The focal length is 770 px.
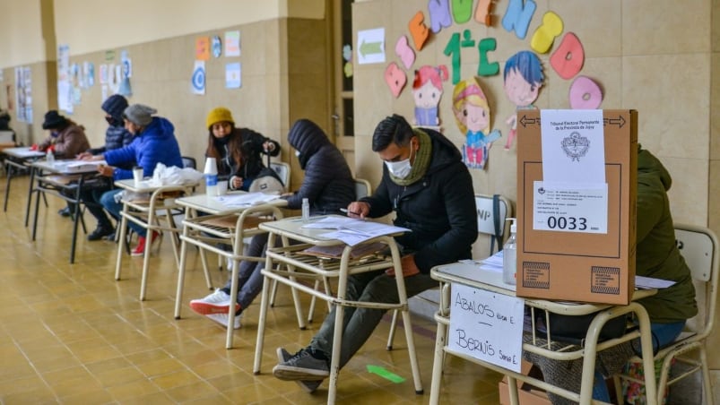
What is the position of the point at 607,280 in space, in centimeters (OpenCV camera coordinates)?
(64, 20, 197)

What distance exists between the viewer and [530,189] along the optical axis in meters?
2.03

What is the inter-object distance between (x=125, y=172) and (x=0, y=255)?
1260mm

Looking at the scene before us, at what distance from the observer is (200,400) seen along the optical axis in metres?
3.21

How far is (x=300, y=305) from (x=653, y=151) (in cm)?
211

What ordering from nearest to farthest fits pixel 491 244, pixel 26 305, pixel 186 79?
1. pixel 491 244
2. pixel 26 305
3. pixel 186 79

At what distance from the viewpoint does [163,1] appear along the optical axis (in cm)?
718

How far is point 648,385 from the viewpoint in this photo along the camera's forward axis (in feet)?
6.95

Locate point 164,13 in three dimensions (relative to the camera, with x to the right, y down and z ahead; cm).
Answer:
(-183, -177, 721)

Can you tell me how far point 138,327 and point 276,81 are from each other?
84.3 inches

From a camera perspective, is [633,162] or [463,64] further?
[463,64]

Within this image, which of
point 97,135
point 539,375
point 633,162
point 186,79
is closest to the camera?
point 633,162

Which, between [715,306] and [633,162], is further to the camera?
[715,306]

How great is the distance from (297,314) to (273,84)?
205cm

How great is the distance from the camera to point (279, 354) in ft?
10.8

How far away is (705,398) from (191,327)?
2.59m

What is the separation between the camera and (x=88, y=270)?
5574mm

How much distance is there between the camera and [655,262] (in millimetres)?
2463

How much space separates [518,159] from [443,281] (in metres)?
0.56

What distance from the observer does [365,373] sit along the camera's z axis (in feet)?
11.3

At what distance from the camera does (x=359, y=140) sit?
460cm

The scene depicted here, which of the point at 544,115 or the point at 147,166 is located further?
the point at 147,166

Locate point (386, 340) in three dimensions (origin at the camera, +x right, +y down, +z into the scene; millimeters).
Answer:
(132, 701, 3885)
